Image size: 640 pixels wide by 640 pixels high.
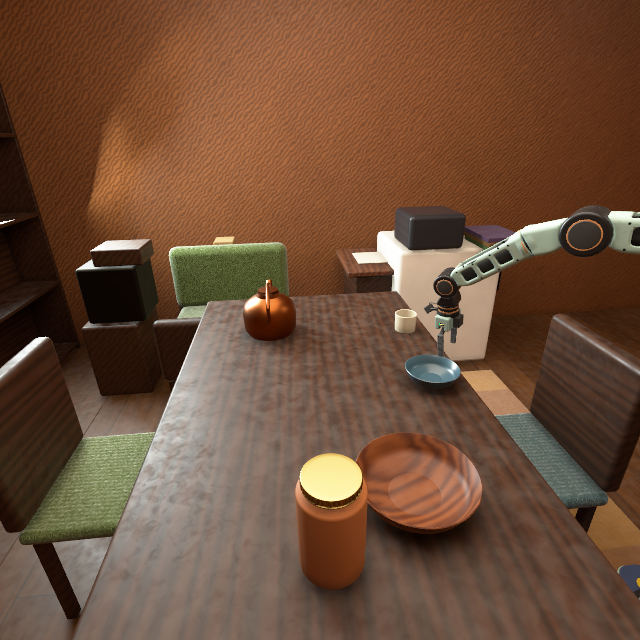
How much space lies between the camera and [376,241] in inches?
127.40

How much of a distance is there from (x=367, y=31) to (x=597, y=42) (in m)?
1.633

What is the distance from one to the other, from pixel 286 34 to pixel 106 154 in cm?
145.7

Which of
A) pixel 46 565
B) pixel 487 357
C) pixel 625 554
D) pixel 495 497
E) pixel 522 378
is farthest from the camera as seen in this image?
pixel 487 357

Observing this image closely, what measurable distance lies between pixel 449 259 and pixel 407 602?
7.133 ft

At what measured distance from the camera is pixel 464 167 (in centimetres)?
306.5

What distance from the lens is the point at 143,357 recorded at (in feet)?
8.310

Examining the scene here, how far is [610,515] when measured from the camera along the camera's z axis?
172.3 cm

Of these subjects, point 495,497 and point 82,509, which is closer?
point 495,497

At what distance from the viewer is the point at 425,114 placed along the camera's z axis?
288.5 cm

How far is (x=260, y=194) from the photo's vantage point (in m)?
2.997

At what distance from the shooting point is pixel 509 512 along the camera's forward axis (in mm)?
886

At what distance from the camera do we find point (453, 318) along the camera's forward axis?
4.100 ft

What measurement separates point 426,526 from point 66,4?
10.930ft

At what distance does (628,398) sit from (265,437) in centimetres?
107.0

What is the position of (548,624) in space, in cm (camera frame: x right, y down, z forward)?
(38.8, 51.8, 68.3)

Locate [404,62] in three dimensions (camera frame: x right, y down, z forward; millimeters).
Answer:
(576, -1754, 2737)

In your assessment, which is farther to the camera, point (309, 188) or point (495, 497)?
point (309, 188)

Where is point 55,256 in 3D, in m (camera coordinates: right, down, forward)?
(-1.997, -0.479, 3.034)

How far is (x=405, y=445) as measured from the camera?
1.029m

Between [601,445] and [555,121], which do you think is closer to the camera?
[601,445]

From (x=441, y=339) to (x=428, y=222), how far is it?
1377 millimetres

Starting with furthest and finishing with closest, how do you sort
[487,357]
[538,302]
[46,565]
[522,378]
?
[538,302]
[487,357]
[522,378]
[46,565]
